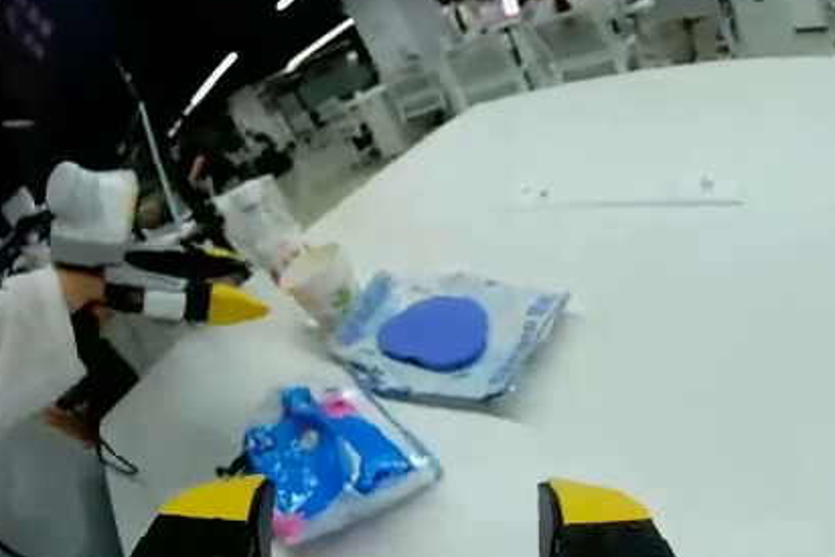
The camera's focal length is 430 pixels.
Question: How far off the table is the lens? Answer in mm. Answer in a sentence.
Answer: The lens's height over the table is 216 mm.

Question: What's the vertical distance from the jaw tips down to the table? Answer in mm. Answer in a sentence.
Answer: The fingertips are 112 mm off the table.

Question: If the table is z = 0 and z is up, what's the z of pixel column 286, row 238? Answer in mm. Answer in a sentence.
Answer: Pixel column 286, row 238 is 109 mm above the table.

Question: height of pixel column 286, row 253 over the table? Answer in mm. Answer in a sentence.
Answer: Relative to the table, the height of pixel column 286, row 253 is 95 mm.

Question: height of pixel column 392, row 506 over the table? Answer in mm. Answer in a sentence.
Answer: Pixel column 392, row 506 is 0 mm above the table.

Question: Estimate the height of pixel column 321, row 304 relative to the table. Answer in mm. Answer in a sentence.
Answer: Pixel column 321, row 304 is 50 mm above the table.

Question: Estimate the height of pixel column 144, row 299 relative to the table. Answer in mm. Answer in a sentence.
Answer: Pixel column 144, row 299 is 164 mm above the table.

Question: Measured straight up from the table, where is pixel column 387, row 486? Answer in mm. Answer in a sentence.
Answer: Measured up from the table, pixel column 387, row 486 is at 24 mm.

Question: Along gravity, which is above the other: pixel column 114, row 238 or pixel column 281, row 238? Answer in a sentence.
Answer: The one that's higher is pixel column 114, row 238.

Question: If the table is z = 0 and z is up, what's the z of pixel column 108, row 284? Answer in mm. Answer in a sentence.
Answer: Relative to the table, the height of pixel column 108, row 284 is 191 mm.

